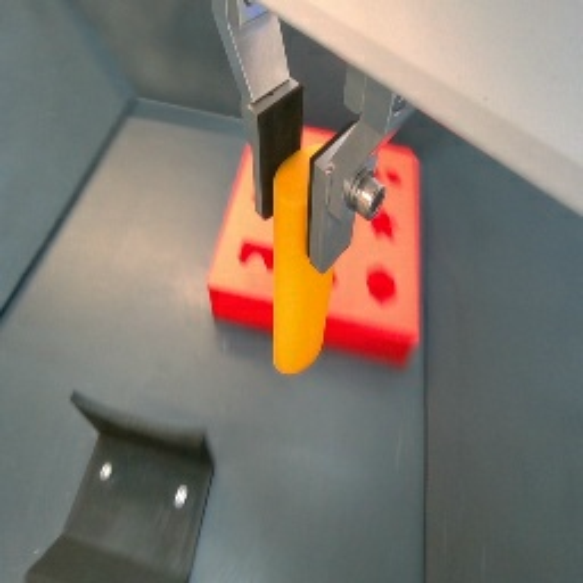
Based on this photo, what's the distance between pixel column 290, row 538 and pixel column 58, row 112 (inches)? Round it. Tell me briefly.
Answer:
Somewhere around 21 inches.
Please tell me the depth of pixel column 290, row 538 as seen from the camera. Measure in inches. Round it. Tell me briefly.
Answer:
It's about 13 inches away.
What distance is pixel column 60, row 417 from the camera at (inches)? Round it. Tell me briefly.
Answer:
Roughly 14 inches.
